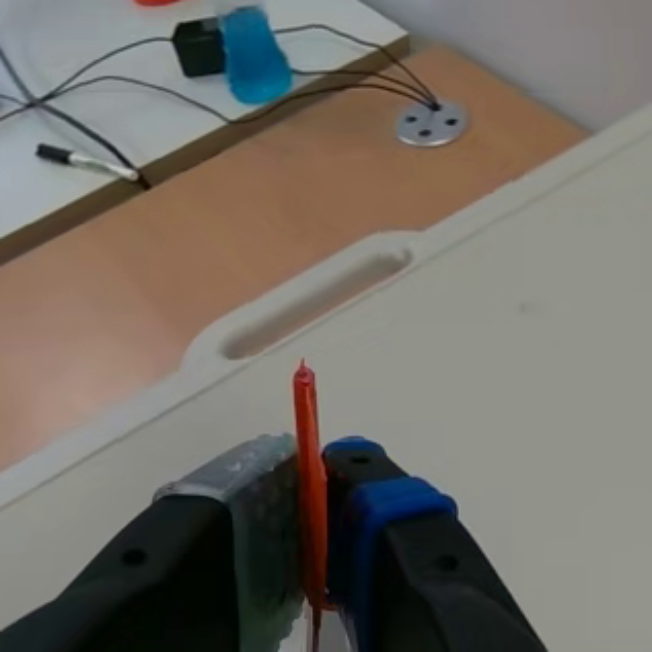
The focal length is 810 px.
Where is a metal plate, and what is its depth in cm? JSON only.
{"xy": [424, 126], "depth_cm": 79.2}
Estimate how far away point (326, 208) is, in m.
0.742
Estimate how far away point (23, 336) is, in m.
0.703
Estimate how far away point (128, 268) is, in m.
0.733
